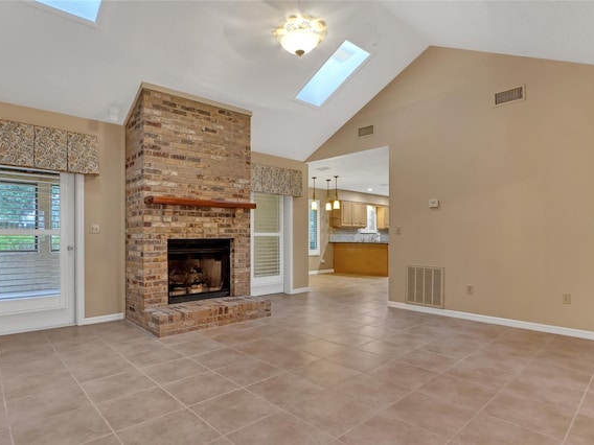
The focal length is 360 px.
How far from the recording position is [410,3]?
13.2ft

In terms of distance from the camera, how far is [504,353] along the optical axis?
11.5ft

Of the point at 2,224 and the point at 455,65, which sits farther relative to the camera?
the point at 455,65

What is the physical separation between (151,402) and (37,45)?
11.7ft

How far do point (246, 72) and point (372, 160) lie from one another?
3.14 metres

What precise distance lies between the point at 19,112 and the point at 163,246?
2.22 m

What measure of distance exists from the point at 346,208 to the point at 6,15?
8.95 m

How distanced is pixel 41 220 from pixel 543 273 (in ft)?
19.9

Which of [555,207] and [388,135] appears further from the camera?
[388,135]

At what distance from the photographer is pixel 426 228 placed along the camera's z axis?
5.36 meters

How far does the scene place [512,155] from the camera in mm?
4536

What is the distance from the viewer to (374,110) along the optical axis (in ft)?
19.6

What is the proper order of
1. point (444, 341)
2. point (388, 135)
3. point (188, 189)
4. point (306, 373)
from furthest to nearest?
point (388, 135) → point (188, 189) → point (444, 341) → point (306, 373)

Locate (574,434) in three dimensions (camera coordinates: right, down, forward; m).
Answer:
(1.63, 1.24, 2.12)

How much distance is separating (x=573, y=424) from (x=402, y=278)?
344cm

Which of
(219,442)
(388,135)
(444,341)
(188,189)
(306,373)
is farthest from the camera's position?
(388,135)

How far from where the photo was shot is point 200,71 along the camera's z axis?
436cm

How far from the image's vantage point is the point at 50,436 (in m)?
2.09

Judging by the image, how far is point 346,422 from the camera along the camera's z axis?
2234 millimetres

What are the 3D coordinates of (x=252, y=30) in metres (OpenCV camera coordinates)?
(-0.49, -2.11, 3.95)

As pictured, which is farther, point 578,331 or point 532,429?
point 578,331

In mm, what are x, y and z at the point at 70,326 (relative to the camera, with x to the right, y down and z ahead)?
(-2849, 1309, 4510)

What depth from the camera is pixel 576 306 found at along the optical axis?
13.4 feet
